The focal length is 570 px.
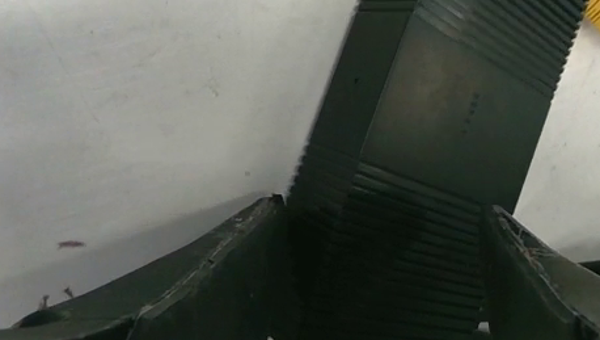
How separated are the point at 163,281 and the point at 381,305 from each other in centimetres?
7.3

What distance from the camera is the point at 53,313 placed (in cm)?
8.5

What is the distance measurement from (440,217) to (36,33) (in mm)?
106

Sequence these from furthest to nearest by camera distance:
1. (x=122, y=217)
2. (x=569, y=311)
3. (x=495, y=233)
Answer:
(x=122, y=217)
(x=495, y=233)
(x=569, y=311)

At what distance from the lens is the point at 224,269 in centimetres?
10.8

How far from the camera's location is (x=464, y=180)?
15.8cm

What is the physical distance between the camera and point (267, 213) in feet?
0.458

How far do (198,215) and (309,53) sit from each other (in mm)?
52

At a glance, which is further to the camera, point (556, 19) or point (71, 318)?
point (556, 19)

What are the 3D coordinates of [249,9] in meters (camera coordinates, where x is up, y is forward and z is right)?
(0.040, 0.145, -0.012)

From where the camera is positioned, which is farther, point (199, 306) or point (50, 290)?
point (50, 290)

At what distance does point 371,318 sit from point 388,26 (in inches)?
3.02

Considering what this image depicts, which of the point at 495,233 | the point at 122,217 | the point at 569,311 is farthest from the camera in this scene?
the point at 122,217

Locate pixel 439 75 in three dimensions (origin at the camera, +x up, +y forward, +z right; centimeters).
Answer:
(2.5, 14.6, 3.7)

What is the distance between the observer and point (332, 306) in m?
0.145

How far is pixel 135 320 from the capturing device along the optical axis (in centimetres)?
7.8

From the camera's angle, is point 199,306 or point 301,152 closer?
point 199,306

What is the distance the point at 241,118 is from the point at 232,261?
0.048 metres

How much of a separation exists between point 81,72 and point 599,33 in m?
0.192

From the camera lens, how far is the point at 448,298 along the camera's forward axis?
0.164 m

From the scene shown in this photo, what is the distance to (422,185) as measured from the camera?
5.94 inches

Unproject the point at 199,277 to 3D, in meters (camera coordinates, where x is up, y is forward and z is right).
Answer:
(-0.018, 0.098, -0.016)

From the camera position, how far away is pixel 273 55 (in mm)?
151
